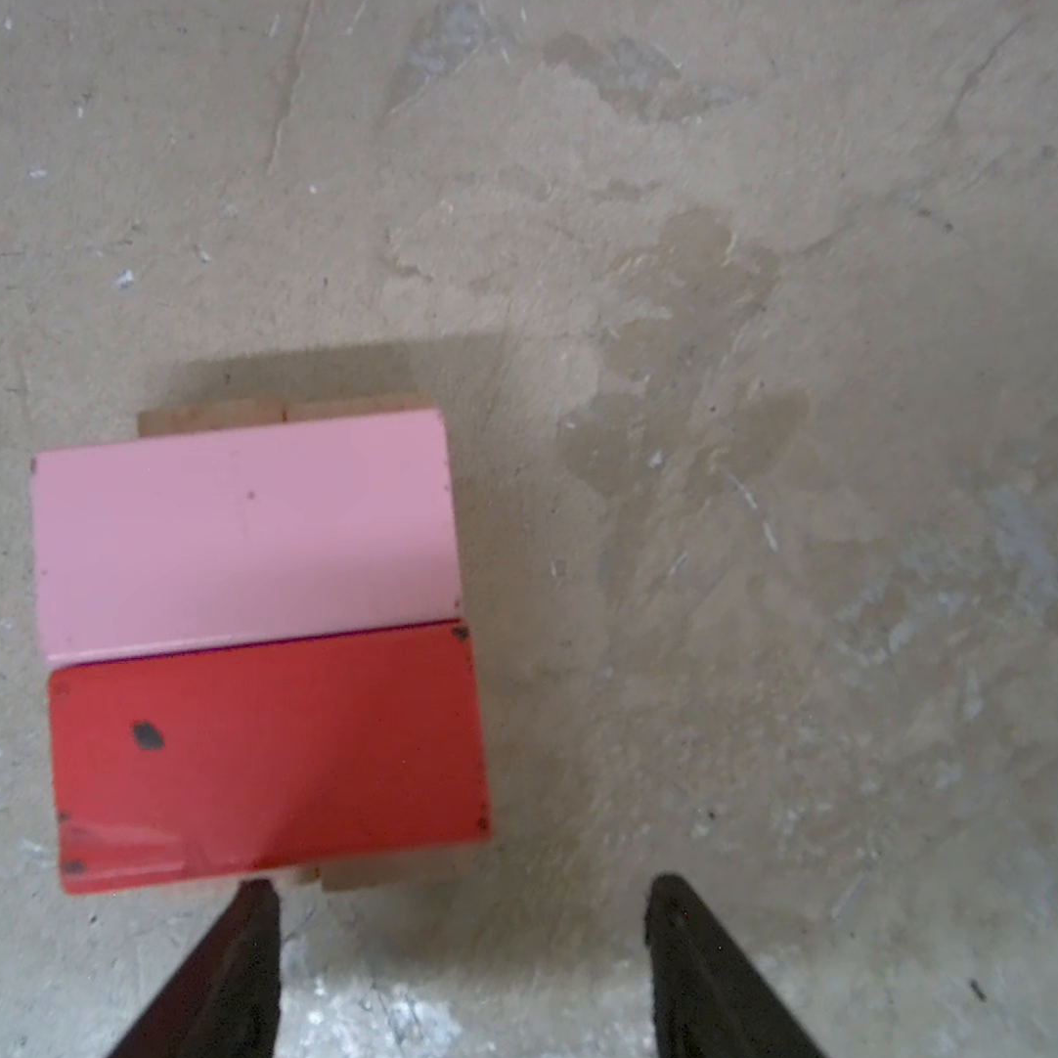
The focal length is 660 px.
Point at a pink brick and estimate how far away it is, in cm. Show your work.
Location: (244, 534)
Edge pixels: (35, 556), (453, 506)
Size in the image = sqrt((453 - 35)**2 + (556 - 506)**2) = 421 px
True size ~ 6.0 cm
Depth = focal length * true size / size in the image = 660 * 6.0 / 421 = 9.4 cm
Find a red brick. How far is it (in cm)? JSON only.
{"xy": [273, 752], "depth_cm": 9.2}
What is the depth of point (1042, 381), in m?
0.13
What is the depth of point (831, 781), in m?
0.12
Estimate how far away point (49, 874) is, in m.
0.12
